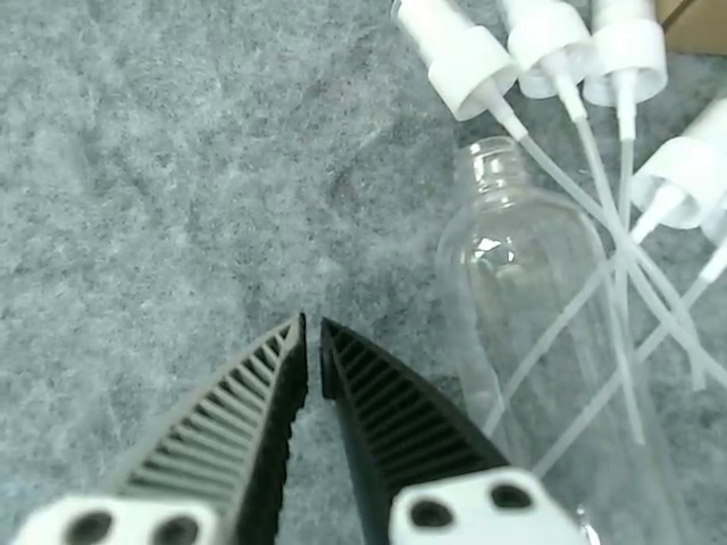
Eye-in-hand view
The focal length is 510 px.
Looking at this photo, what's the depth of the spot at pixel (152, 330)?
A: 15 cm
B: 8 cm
A
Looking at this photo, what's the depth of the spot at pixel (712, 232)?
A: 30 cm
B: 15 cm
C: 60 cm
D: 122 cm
B
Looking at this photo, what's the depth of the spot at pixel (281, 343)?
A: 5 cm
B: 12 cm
B
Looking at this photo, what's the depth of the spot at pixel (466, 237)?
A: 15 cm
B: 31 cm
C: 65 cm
A
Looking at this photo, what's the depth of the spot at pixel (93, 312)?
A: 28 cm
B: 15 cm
B
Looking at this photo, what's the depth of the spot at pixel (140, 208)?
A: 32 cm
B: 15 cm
B
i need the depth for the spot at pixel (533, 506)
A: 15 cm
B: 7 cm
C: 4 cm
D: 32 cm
B
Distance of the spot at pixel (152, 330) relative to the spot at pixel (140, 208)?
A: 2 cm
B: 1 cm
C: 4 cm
C
